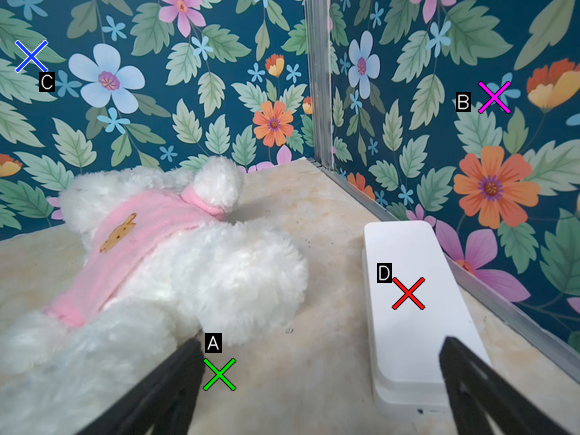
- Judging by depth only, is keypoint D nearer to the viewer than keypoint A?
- yes
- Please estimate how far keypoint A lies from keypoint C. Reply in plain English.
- My estimate is 46.4 centimeters.
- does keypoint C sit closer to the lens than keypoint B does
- no
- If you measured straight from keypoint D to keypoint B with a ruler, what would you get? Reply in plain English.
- Best guess: 20.2 centimeters.
